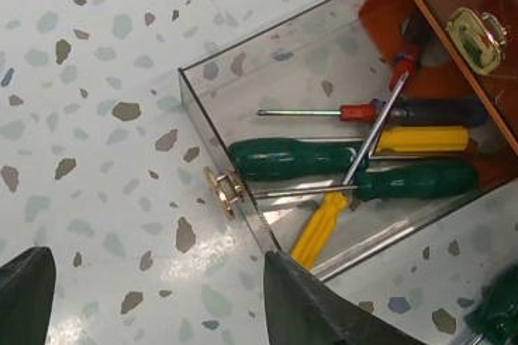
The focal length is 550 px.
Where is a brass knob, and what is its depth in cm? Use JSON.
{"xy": [477, 33], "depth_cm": 29.9}
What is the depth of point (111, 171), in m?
0.401
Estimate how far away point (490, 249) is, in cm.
39.0
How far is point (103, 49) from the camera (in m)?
0.423
